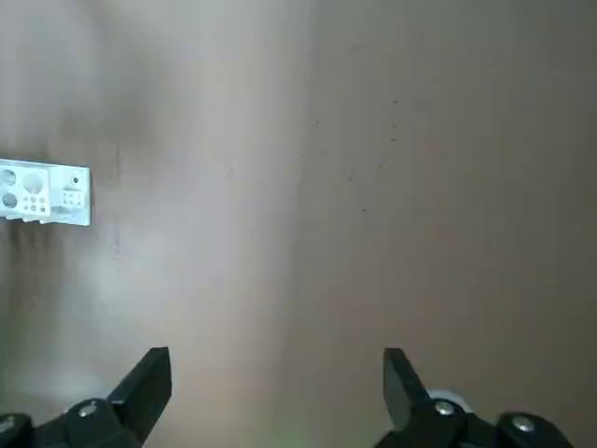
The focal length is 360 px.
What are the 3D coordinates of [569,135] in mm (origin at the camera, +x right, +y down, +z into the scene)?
(400, -133, 531)

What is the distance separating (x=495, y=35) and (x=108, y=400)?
24.54 inches

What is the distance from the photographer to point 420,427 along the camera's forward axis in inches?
3.52

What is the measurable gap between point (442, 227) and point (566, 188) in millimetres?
191

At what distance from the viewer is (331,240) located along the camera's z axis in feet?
1.942

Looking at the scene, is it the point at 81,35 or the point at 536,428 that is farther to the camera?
the point at 81,35

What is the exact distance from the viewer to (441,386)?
62.2 cm

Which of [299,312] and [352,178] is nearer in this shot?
[352,178]

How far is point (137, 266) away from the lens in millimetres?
631

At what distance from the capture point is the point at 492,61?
0.522 m

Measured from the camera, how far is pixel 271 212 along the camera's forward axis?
592 millimetres

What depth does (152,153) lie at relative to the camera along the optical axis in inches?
23.28

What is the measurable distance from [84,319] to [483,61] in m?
0.795

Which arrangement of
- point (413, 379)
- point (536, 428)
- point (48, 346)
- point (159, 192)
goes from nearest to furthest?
point (536, 428), point (413, 379), point (159, 192), point (48, 346)

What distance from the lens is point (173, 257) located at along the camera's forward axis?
622mm

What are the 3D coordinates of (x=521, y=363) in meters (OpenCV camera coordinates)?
(0.373, 0.232, 0.602)

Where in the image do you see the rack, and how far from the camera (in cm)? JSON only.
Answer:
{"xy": [45, 192], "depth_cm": 52.1}

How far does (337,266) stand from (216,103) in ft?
1.068
